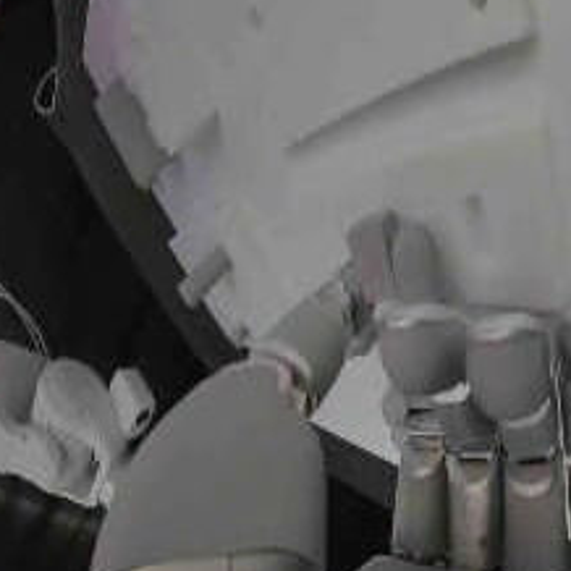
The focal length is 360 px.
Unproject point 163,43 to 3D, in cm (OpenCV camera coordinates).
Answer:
(-6.9, -10.2, 17.5)

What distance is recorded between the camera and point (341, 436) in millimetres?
342

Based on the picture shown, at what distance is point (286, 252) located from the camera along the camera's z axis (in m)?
0.205

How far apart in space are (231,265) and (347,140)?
13.6cm

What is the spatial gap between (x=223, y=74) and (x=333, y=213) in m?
0.078

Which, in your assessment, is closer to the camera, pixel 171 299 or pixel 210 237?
pixel 210 237

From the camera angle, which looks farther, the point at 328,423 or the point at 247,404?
the point at 328,423

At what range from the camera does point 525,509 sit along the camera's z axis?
0.064m

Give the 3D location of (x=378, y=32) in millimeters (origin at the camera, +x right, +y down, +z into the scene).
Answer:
(23, -59, 93)

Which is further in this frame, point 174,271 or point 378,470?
point 174,271

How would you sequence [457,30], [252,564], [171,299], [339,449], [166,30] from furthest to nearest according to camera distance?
[171,299], [339,449], [166,30], [457,30], [252,564]

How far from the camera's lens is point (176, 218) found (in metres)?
0.325

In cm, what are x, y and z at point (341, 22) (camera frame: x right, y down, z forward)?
(1.3, -6.5, 10.0)

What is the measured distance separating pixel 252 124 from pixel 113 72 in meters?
0.176

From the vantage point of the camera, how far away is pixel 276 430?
2.85 inches

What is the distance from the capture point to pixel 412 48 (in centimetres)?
8.7

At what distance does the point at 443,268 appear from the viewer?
119 mm

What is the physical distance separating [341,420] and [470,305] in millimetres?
216

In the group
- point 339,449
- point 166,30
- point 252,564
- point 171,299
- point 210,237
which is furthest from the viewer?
point 171,299

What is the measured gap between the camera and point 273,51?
127 mm

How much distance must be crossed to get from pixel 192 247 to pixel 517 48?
26.5cm

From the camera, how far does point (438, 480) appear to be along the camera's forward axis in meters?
0.090

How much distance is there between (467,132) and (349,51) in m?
0.042
